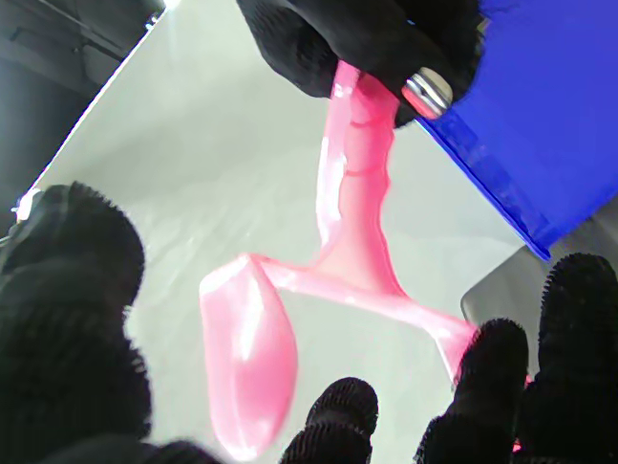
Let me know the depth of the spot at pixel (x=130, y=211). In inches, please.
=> Roughly 40.6 in.
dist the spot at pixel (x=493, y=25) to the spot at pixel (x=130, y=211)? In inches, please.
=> Roughly 32.6 in.
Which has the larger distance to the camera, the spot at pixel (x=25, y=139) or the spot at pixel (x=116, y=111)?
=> The spot at pixel (x=25, y=139).
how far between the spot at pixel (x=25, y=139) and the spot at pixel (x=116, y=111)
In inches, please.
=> Roughly 114.5 in.
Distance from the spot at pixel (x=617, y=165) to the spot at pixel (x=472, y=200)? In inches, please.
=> Roughly 8.7 in.
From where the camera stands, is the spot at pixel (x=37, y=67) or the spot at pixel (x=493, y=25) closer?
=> The spot at pixel (x=493, y=25).
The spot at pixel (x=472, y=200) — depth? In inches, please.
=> Roughly 23.1 in.
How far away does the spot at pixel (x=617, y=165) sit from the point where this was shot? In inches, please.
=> Roughly 14.7 in.
